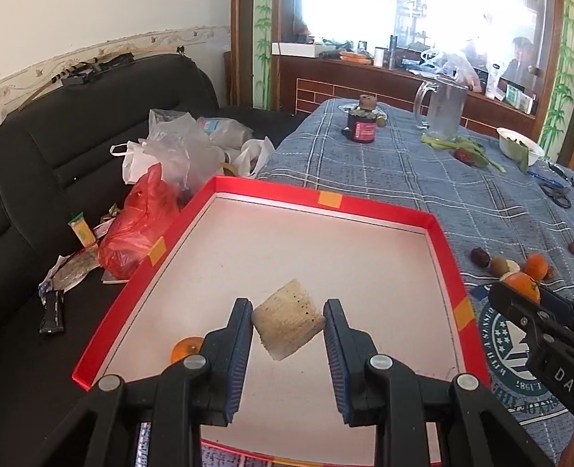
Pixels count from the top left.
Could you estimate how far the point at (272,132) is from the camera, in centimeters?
~111.9 centimeters.
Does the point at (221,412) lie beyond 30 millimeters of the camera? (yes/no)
Yes.
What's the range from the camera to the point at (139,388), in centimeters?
~6.7 centimeters.
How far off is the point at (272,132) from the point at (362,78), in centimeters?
~43.5 centimeters.
